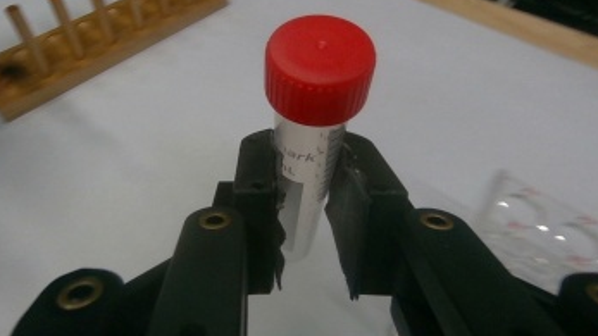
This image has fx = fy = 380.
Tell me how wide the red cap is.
1.6 cm
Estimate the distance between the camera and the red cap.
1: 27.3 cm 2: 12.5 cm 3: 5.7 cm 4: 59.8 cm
3
